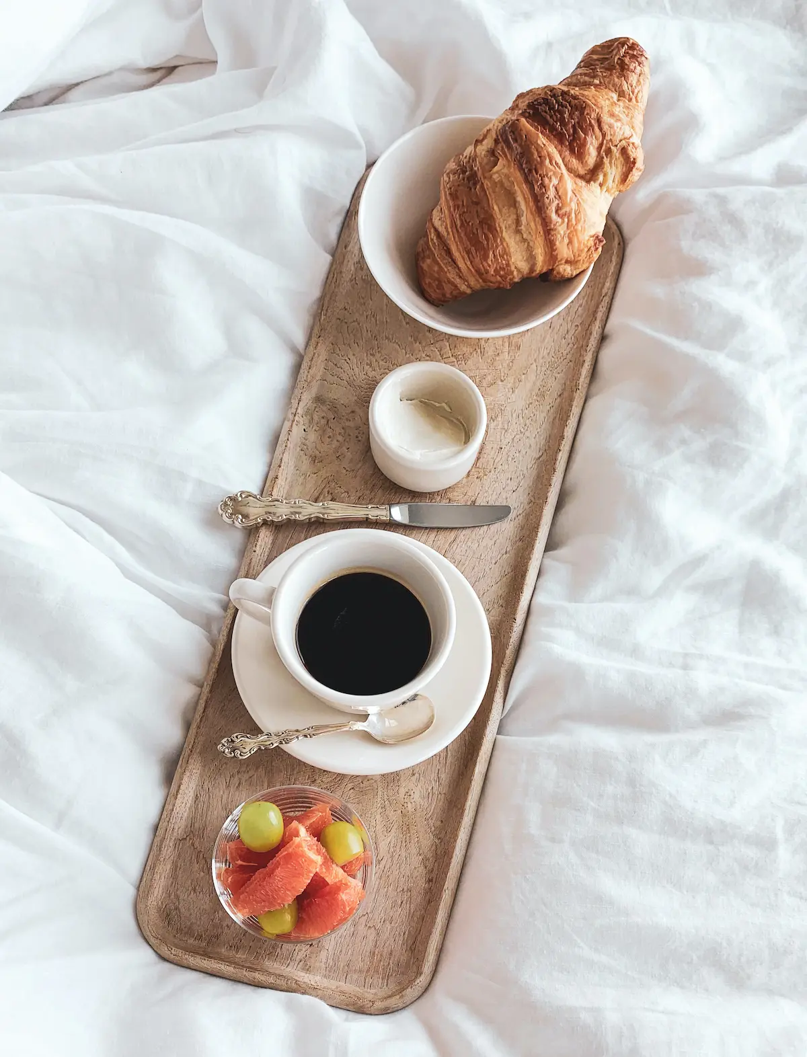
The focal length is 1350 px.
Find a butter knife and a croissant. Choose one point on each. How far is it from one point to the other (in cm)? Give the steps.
Butter knife: pixel (393, 513), depth ≈ 80.1 cm
Croissant: pixel (539, 179), depth ≈ 74.6 cm
Offset in the image plane ≈ 20.2 cm
Depth offset = 80.1 − 74.6 = 5.5 cm
Distance = √(offset in the image plane² + depth offset²) = √(20.2² + 5.5²) = 20.9 cm
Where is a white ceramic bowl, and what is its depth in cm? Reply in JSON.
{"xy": [407, 222], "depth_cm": 83.2}
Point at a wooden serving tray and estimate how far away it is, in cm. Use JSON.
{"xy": [487, 558], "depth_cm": 81.4}
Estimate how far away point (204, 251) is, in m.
0.826
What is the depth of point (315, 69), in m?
0.848
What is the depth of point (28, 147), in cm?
84.9
